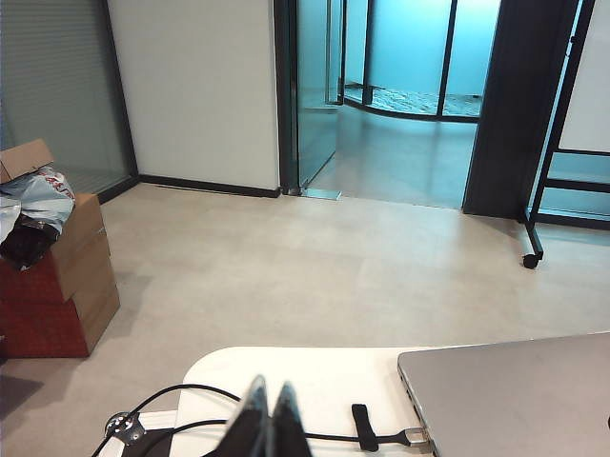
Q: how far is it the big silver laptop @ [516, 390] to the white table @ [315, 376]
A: 0.6 ft
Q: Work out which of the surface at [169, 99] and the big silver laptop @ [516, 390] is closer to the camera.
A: the big silver laptop @ [516, 390]
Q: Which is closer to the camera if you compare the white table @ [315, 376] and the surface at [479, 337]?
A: the white table @ [315, 376]
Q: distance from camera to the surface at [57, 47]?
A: 6.8 ft
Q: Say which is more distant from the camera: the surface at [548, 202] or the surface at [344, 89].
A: the surface at [344, 89]
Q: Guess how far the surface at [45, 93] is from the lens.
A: 6.7 ft
